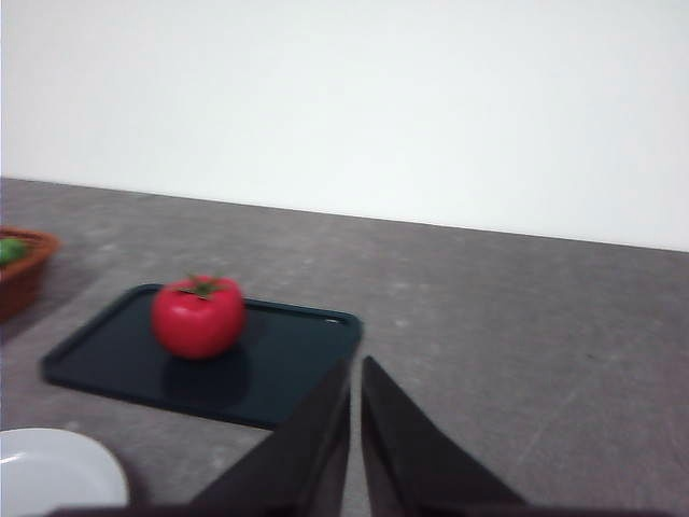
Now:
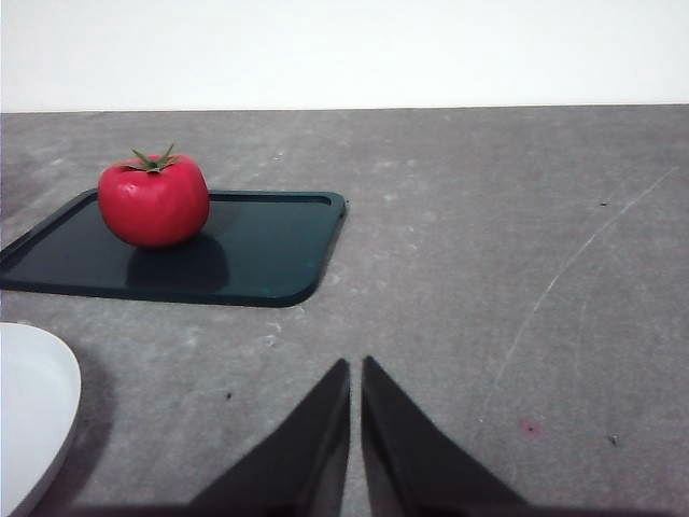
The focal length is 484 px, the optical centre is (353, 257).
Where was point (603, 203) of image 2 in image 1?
[589, 354]
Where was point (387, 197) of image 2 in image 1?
[399, 323]
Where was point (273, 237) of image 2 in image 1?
[295, 357]
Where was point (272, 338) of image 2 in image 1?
hidden
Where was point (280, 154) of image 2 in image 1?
[307, 263]
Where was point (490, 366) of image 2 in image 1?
out of view
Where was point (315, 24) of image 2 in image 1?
[350, 146]
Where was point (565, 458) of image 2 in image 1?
out of view
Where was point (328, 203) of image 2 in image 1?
[346, 324]
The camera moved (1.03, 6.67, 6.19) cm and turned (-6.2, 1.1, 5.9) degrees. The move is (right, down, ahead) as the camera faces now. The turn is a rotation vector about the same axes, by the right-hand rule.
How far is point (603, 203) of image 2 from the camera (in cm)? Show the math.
In image 1: (589, 354)
Lens distortion: small
Corrected for the turn = (589, 354) rotated by (6.2, -1.1, -5.9) degrees = (581, 276)
Shift in y = 276 − 203 = 73 px
Pixels from centre = 276 − 257 = 19 px
Depth = (focal length × move down − pixels from centre × move ahead) ÷ shift = (484 × 6.67 − 19 × 6.19) ÷ 73 = (3228.28 − 117.61) ÷ 73 = 3110.67 ÷ 73 = 42.6 cm
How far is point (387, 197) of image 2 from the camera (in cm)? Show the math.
In image 1: (399, 323)
Lens distortion: small
Corrected for the turn = (399, 323) rotated by (6.2, -1.1, -5.9) degrees = (393, 266)
Shift in y = 266 − 197 = 69 px
Pixels from centre = 266 − 257 = 9 px
Depth = (focal length × move down − pixels from centre × move ahead) ÷ shift = (484 × 6.67 − 9 × 6.19) ÷ 69 = (3228.28 − 55.71) ÷ 69 = 3172.57 ÷ 69 = 46.0 cm
